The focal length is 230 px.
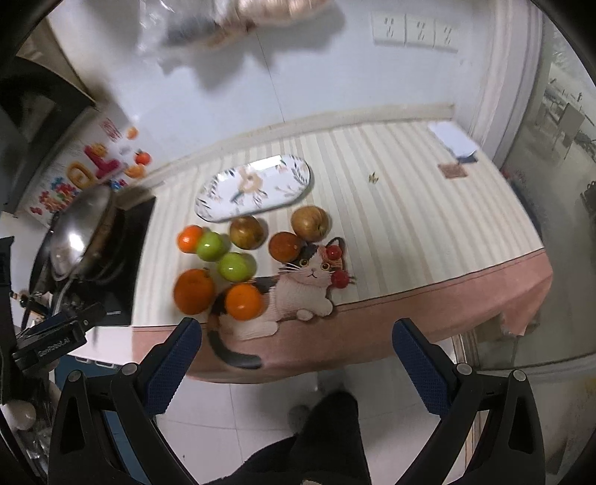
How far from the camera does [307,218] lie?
1.288ft

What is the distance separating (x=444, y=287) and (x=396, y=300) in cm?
9.5

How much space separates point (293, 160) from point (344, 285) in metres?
0.31

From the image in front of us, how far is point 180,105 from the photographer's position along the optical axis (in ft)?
1.47

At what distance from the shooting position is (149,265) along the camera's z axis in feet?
1.62

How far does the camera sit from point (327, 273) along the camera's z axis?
39.5 cm

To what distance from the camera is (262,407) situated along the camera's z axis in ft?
3.15

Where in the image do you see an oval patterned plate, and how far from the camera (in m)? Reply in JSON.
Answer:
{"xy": [255, 188], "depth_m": 0.514}

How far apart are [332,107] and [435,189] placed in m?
0.35

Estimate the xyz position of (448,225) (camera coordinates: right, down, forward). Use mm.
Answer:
(306, -58, 386)

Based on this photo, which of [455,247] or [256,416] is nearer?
[455,247]

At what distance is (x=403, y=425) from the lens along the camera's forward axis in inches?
30.91

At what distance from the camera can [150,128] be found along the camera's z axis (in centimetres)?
47.9

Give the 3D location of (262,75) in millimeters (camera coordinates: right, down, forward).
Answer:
(-81, -428, 425)

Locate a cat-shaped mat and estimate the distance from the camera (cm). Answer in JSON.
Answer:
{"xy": [302, 295], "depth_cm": 38.6}

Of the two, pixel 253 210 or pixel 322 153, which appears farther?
pixel 322 153

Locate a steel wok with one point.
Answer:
(80, 231)

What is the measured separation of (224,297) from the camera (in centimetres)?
41.3

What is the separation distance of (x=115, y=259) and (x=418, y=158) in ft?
2.74

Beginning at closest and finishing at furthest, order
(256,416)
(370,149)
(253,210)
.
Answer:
(253,210), (370,149), (256,416)
